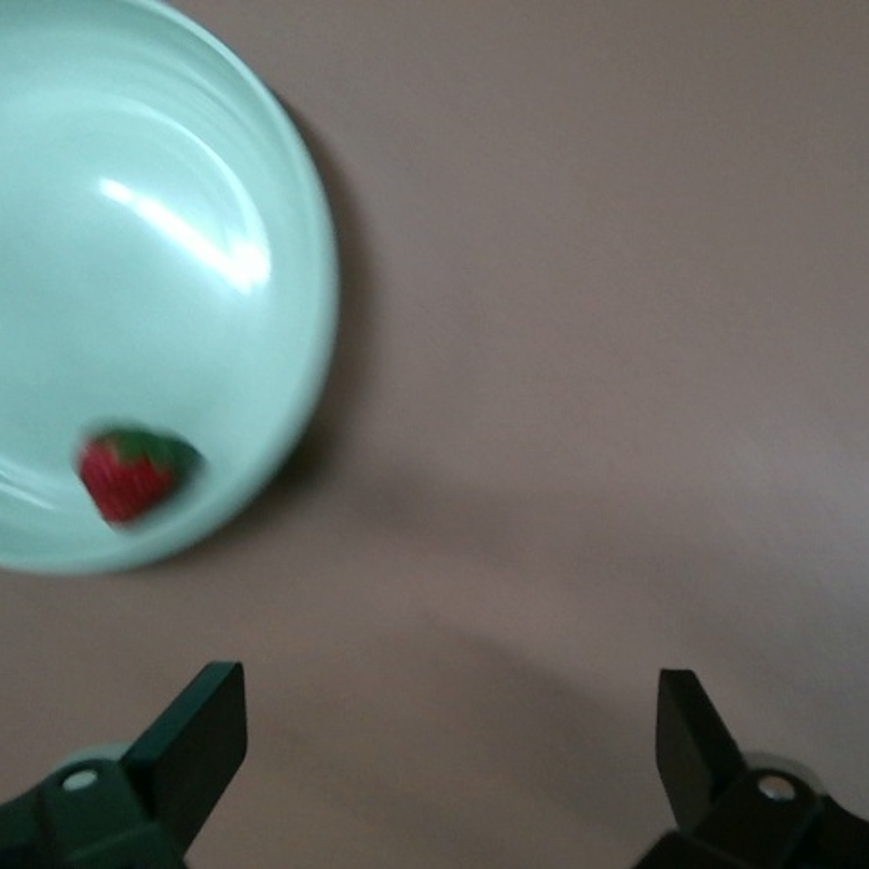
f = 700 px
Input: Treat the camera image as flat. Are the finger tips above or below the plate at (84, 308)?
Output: below
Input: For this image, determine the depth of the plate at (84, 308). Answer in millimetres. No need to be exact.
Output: 255
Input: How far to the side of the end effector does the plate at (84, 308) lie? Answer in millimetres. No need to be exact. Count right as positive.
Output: -141
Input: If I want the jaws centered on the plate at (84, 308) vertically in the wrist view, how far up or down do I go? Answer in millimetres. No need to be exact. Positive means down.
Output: -103
